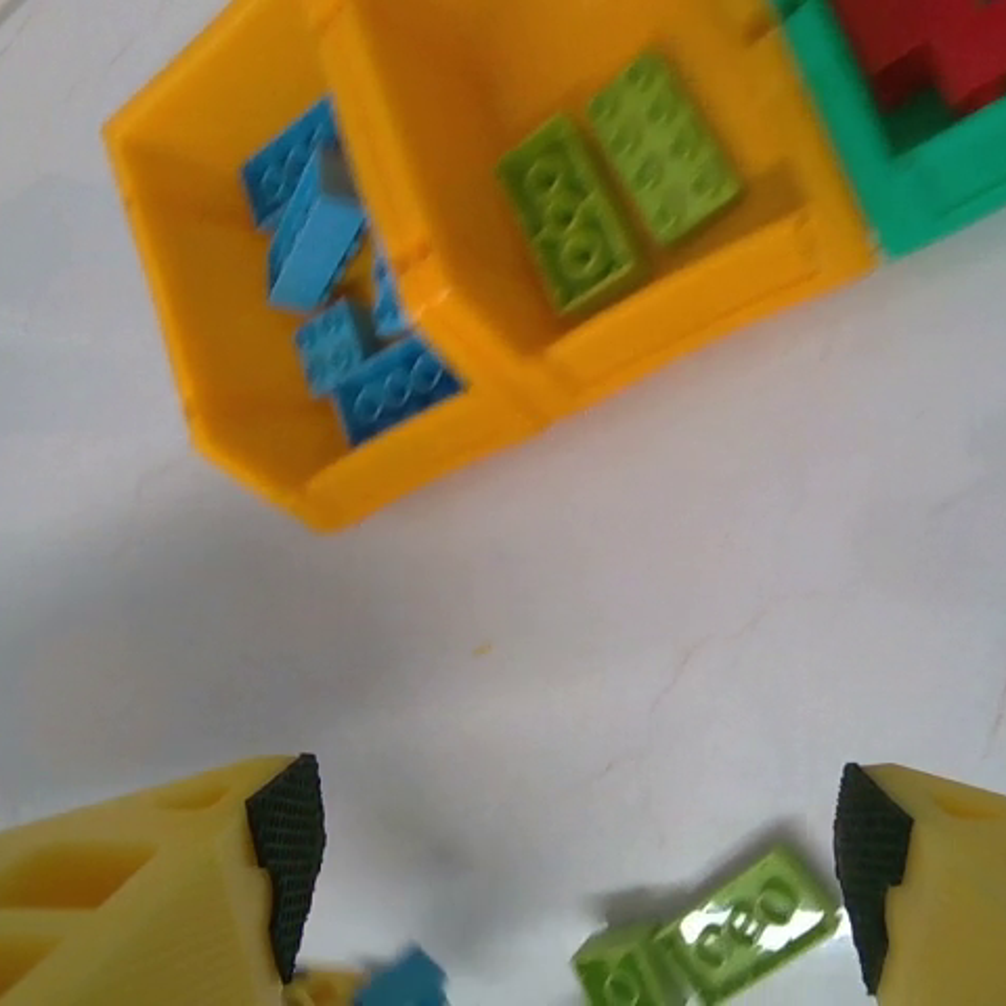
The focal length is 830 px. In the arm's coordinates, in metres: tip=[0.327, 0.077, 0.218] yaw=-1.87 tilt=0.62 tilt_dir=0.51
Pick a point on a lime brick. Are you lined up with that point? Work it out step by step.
Lime brick: at (667, 158)
Spot straight below the gripper: (858, 578)
Gap right in the picture ≈ -0.064 m
Gap up in the picture ≈ 0.143 m
Picture right, in the arm's axes = (cos(yaw), sin(yaw)) = (cos(-1.87), sin(-1.87)) = (-0.295, -0.956)
Picture up, in the arm's axes = (-sin(yaw), cos(yaw)) = (0.956, -0.295)
Move = gap right × picture right + gap up × picture up = -0.064 × (-0.295, -0.956) + 0.143 × (0.956, -0.295) = (0.156, 0.019) m
Target = tip + move = (0.327, 0.077) + (0.156, 0.019) = (0.483, 0.096) m
Length of the move = √(0.156² + 0.019²) = 0.157 m
Lined up (within 0.02 m)? 0.157 ≥ 0.02, so no
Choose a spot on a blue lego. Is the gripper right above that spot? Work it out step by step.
Blue lego: at (323, 225)
Spot straight below the gripper: (858, 578)
Gap right in the picture ≈ -0.199 m
Gap up in the picture ≈ 0.131 m
Picture right, in the arm's axes = (cos(yaw), sin(yaw)) = (cos(-1.87), sin(-1.87)) = (-0.295, -0.956)
Picture up, in the arm's axes = (-sin(yaw), cos(yaw)) = (0.956, -0.295)
Move = gap right × picture right + gap up × picture up = -0.199 × (-0.295, -0.956) + 0.131 × (0.956, -0.295) = (0.184, 0.152) m
Target = tip + move = (0.327, 0.077) + (0.184, 0.152) = (0.511, 0.229) m
Length of the move = √(0.184² + 0.152²) = 0.239 m
Lined up (within 0.02 m)? 0.239 ≥ 0.02, so no
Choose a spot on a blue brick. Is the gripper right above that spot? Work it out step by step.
Blue brick: at (336, 340)
Spot straight below the gripper: (858, 578)
Gap right in the picture ≈ -0.208 m
Gap up in the picture ≈ 0.089 m
Picture right, in the arm's axes = (cos(yaw), sin(yaw)) = (cos(-1.87), sin(-1.87)) = (-0.295, -0.956)
Picture up, in the arm's axes = (-sin(yaw), cos(yaw)) = (0.956, -0.295)
Move = gap right × picture right + gap up × picture up = -0.208 × (-0.295, -0.956) + 0.089 × (0.956, -0.295) = (0.146, 0.173) m
Target = tip + move = (0.327, 0.077) + (0.146, 0.173) = (0.473, 0.250) m
Length of the move = √(0.146² + 0.173²) = 0.226 m
Lined up (within 0.02 m)? 0.226 ≥ 0.02, so no
